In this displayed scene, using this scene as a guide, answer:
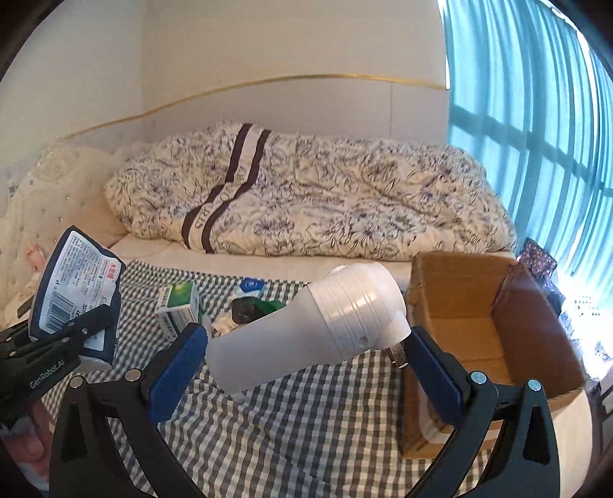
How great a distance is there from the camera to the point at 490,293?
1.134ft

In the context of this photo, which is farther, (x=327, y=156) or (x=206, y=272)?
(x=327, y=156)

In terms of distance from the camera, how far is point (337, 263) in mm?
600

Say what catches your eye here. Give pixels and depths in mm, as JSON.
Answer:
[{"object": "open cardboard box", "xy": [479, 326], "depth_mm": 362}]

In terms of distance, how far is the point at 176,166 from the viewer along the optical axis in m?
0.857

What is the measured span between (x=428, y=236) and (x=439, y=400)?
0.549m

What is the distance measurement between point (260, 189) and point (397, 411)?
819 millimetres

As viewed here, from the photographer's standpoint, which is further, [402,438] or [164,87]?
[164,87]

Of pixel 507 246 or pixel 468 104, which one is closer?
pixel 507 246

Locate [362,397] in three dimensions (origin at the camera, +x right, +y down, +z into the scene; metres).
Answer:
(0.083, 0.207, 0.299)

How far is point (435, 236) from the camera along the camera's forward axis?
533mm

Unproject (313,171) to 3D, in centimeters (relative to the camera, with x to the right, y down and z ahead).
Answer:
(2.9, -32.0, 84.3)

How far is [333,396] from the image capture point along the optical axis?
0.306 m

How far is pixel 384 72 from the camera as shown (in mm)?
909

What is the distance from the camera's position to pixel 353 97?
40.44 inches

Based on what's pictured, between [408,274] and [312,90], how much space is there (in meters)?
1.091

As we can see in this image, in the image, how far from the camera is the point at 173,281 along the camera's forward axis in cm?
55.3

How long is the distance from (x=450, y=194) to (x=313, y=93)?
90.3 cm
